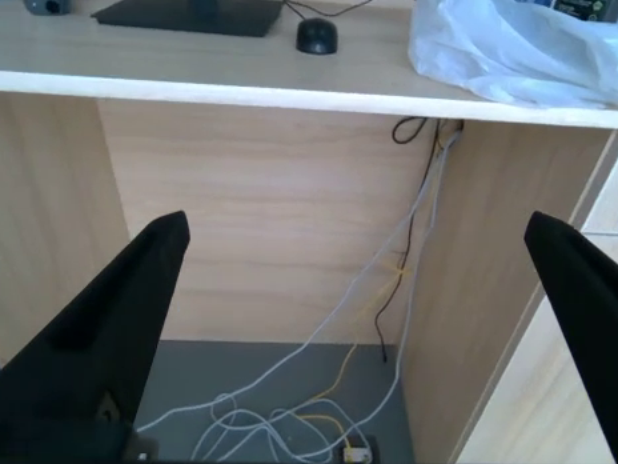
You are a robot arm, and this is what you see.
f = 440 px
Query: What is the depth value of the bag at (557, 55)? Roughly is fine.
Result: 0.38 m.
Query: Depth-wise, which is further back, pixel (366, 312) or pixel (478, 332)?
Result: Pixel (366, 312).
Query: In this image, is pixel (348, 436) over 0.46 m away from the camera? Reply YES or NO.
Result: YES.
Query: Which of these two is further from the camera: pixel (161, 436), pixel (456, 286)?
Result: Pixel (161, 436).
Query: Guess how far pixel (550, 335) is from the lens. Roughly is fine.
Result: 0.59 m.
Query: Report the depth value at pixel (104, 378). Roughly is fine.
Result: 0.08 m.
